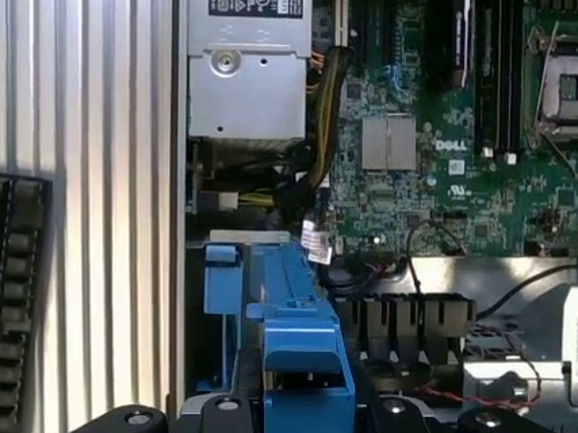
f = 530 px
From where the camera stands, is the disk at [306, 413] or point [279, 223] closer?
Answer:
the disk at [306, 413]
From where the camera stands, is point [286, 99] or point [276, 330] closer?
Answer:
point [276, 330]
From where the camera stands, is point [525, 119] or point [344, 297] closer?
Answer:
point [344, 297]
